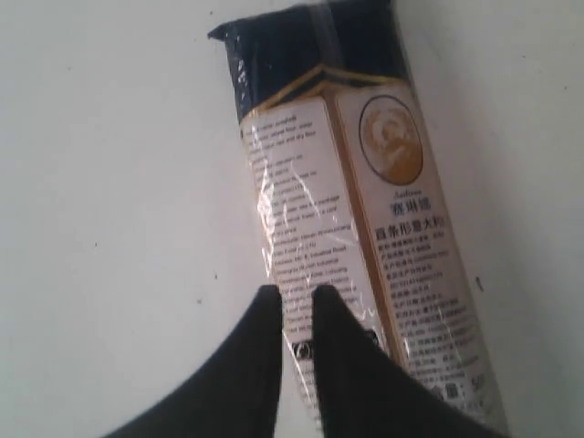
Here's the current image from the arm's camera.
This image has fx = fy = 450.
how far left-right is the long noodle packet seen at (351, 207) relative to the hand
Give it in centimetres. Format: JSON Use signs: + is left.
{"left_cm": -2.6}
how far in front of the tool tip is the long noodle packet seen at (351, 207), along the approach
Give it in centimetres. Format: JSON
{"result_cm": 8.9}
